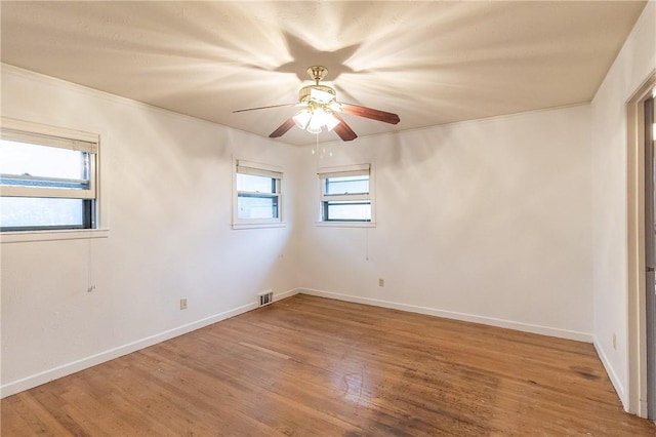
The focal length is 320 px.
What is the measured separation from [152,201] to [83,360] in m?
1.55

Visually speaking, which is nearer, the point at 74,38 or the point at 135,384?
the point at 74,38

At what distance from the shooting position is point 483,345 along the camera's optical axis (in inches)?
127

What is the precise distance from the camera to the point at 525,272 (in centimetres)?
359

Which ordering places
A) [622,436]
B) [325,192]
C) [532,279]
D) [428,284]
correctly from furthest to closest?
[325,192], [428,284], [532,279], [622,436]

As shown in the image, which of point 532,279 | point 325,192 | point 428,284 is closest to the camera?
point 532,279

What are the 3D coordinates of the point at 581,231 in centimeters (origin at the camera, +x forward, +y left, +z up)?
(331, -264, -13)

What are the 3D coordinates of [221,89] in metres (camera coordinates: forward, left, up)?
(2.88, 0.96, 1.16)

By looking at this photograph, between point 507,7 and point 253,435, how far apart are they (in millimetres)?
2877

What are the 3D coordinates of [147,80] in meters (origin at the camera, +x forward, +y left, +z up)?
(2.68, 1.53, 1.16)

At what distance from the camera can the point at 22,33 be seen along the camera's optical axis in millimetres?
1978

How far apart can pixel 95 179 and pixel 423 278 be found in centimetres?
381

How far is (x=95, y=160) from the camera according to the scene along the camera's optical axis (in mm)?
2893

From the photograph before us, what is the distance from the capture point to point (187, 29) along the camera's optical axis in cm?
194

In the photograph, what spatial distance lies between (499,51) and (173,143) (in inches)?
126

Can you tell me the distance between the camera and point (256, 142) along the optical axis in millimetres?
4531

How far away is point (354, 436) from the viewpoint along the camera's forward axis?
6.31 ft

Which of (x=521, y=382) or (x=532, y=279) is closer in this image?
(x=521, y=382)

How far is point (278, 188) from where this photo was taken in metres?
5.02

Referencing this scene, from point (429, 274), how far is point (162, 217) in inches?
129

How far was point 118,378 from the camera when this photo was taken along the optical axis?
8.60ft

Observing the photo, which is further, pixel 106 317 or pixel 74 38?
pixel 106 317

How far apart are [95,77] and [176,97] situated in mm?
648
